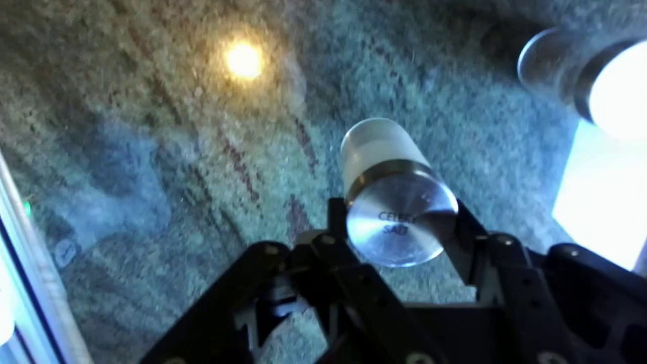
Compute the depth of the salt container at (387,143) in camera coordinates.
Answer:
0.173m
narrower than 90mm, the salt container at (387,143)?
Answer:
yes
